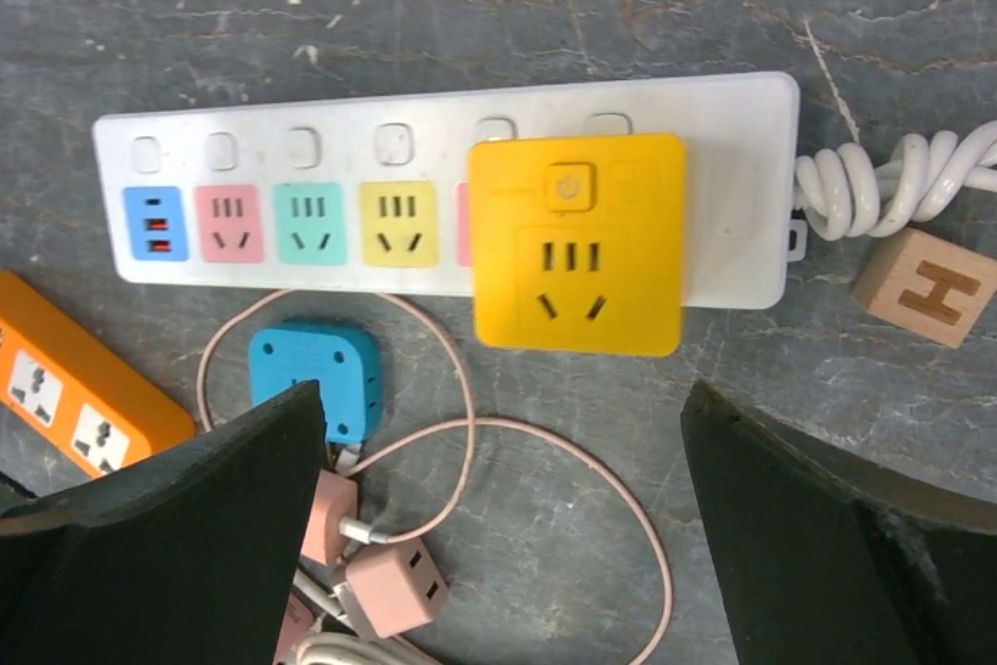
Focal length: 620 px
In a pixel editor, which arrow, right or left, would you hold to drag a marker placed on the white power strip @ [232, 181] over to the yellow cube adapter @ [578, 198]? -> Right.
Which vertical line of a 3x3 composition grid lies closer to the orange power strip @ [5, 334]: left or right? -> Left.
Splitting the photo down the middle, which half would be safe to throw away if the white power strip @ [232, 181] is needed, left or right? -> Right.
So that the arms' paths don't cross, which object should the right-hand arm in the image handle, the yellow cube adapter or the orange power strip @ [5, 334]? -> The yellow cube adapter.
